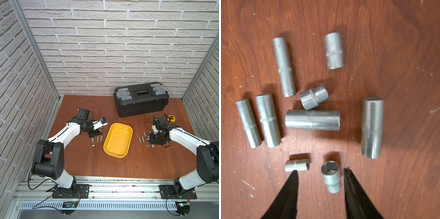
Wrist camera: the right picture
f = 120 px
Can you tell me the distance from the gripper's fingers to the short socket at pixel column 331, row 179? From the end effector fingertips to the short socket at pixel column 331, row 179 it is 0.019 metres.
